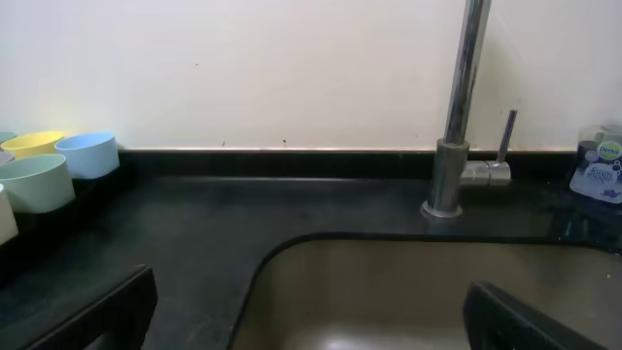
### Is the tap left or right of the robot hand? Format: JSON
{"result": "right"}

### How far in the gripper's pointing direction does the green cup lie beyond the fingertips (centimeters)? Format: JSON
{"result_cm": 24.5}

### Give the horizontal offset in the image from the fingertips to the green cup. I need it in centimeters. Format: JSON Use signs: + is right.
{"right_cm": -32.3}

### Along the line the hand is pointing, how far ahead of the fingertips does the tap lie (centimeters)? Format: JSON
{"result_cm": 28.1}

